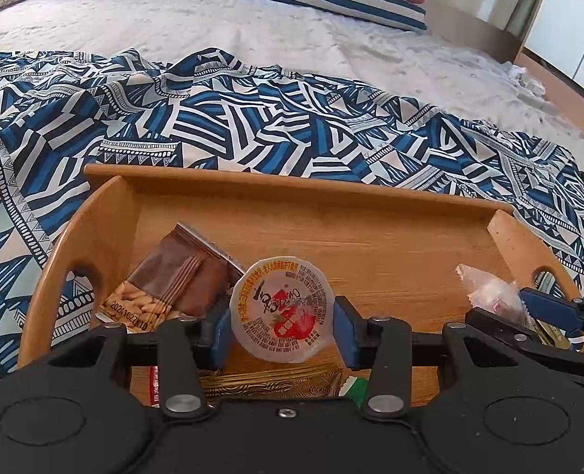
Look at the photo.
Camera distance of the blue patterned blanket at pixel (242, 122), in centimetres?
31.6 centimetres
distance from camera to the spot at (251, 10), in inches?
27.4 inches
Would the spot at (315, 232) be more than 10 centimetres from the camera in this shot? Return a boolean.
true
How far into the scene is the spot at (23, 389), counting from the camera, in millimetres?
52 millimetres
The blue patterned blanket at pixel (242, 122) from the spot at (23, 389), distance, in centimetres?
30.1 centimetres
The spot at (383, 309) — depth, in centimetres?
20.7 centimetres
